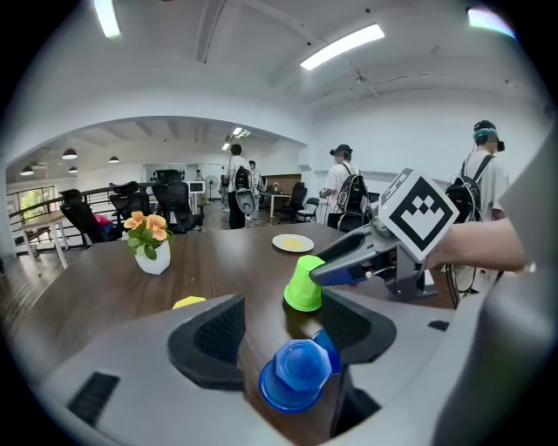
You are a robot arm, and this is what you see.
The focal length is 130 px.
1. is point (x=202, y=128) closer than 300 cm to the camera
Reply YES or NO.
NO
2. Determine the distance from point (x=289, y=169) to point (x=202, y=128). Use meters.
~3.516 m
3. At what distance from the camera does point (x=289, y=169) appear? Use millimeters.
~3791 mm
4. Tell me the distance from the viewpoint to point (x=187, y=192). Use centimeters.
~131.2 cm
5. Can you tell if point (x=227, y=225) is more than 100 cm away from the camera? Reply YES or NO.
YES
